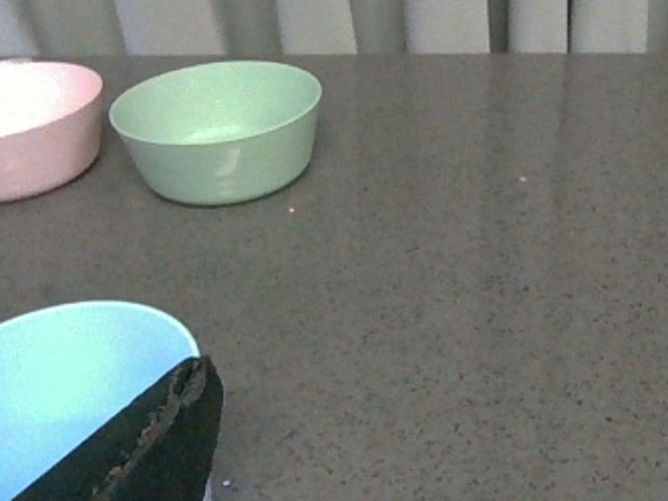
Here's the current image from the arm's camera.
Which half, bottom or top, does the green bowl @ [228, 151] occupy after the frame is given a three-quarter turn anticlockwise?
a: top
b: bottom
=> a: top
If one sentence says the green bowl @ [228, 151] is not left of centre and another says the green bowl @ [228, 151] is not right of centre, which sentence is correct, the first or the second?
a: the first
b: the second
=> b: the second
